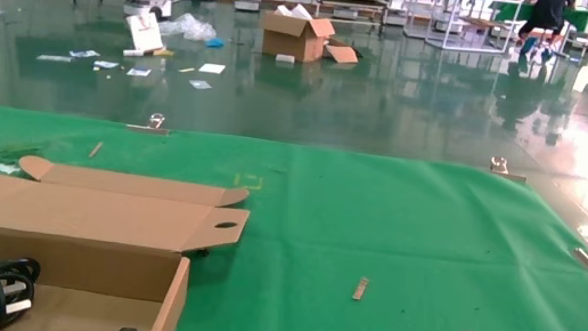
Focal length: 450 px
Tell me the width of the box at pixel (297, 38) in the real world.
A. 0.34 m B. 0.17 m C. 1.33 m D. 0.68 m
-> A. 0.34 m
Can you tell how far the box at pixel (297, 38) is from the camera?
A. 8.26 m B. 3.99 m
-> B. 3.99 m
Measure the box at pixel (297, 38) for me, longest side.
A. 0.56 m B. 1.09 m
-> A. 0.56 m
